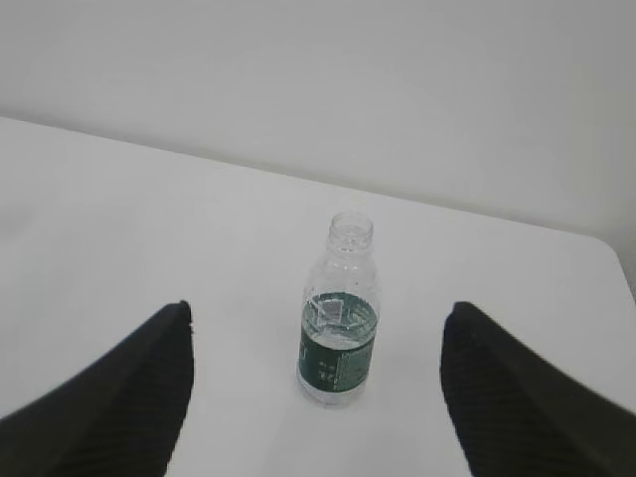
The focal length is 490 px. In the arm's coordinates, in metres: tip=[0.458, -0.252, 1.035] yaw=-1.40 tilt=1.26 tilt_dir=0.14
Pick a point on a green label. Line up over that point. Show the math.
Green label: pixel (332, 370)
Spot straight below the gripper: below the picture
Gap right in the picture: about 0.039 m
Gap up in the picture: about 0.125 m
Picture right, in the arm's axes = (cos(yaw), sin(yaw)) = (cos(-1.40), sin(-1.40)) = (0.170, -0.985)
Picture up, in the arm's axes = (-sin(yaw), cos(yaw)) = (0.985, 0.170)
Move = gap right * picture right + gap up * picture up = 0.039 * (0.170, -0.985) + 0.125 * (0.985, 0.170) = (0.130, -0.017) m
New position = tip + move = (0.458, -0.252) + (0.130, -0.017) = (0.588, -0.269) m
Distance to move = sqrt(0.130^2 + (-0.017)^2) = 0.131 m
Already lined up (within 0.02 m)? 0.131 >= 0.02, so no
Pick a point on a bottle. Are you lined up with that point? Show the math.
Bottle: pixel (341, 300)
Spot straight below the gripper: below the picture
Gap right in the picture: about 0.038 m
Gap up in the picture: about 0.143 m
Picture right, in the arm's axes = (cos(yaw), sin(yaw)) = (cos(-1.40), sin(-1.40)) = (0.170, -0.985)
Picture up, in the arm's axes = (-sin(yaw), cos(yaw)) = (0.985, 0.170)
Move = gap right * picture right + gap up * picture up = 0.038 * (0.170, -0.985) + 0.143 * (0.985, 0.170) = (0.147, -0.013) m
New position = tip + move = (0.458, -0.252) + (0.147, -0.013) = (0.605, -0.265) m
Distance to move = sqrt(0.147^2 + (-0.013)^2) = 0.148 m
Lined up (within 0.02 m)? 0.148 >= 0.02, so no
